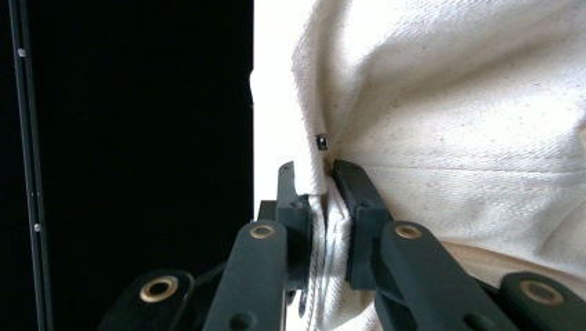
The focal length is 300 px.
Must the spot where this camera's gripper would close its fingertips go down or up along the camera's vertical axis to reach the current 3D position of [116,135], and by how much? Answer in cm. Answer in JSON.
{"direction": "up", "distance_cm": 10.4}

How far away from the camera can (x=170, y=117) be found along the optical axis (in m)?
1.035

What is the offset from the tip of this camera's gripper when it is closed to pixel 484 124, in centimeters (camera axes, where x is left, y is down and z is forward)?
(-10.0, -3.0, 5.7)

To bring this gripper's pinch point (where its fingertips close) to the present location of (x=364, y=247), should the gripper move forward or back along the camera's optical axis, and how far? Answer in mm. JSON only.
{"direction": "back", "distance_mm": 27}

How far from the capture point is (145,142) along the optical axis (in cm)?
102.9

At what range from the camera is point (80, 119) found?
94.9 centimetres

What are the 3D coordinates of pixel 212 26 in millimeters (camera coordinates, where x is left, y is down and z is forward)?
(266, -459, 990)

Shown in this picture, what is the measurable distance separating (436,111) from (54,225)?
1.180m

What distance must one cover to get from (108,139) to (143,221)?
306mm

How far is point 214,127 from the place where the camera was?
1069 mm

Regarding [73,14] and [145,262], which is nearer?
[73,14]

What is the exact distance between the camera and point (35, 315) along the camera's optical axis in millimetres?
973

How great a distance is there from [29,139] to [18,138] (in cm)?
2.5

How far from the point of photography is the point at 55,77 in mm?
911

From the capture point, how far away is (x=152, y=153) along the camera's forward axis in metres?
1.042

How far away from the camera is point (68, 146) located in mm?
946

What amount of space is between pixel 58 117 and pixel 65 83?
10.9cm

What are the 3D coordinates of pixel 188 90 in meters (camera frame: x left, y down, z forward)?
(0.356, -0.257, 1.028)

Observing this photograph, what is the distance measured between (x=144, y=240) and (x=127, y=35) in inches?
27.75

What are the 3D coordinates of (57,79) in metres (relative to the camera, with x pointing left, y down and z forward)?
(0.720, -0.264, 0.912)

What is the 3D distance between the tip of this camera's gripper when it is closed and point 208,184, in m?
1.053

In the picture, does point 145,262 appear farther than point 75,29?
Yes

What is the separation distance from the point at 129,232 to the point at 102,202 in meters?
0.139

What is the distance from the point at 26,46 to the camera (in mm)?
861
